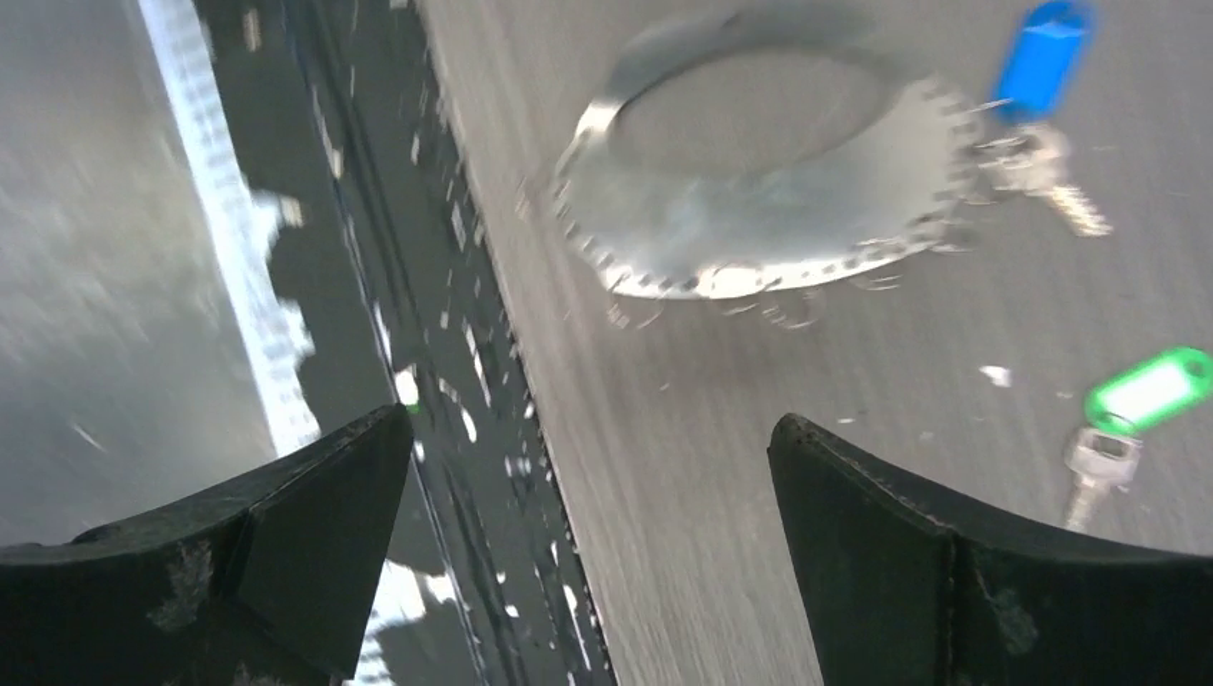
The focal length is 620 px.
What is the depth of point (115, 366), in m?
0.302
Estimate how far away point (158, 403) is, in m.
0.301
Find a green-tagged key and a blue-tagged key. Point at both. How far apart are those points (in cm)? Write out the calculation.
Green-tagged key: pixel (1165, 386), depth ≈ 24.3 cm
Blue-tagged key: pixel (1054, 32), depth ≈ 23.9 cm
Difference across the image ≈ 14.7 cm
Depth difference = 24.3 - 23.9 = 0.4 cm
Total distance = sqrt(difference across the image^2 + depth difference^2) = sqrt(14.7^2 + 0.4^2) = 14.7 cm
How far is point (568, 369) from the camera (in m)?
0.276
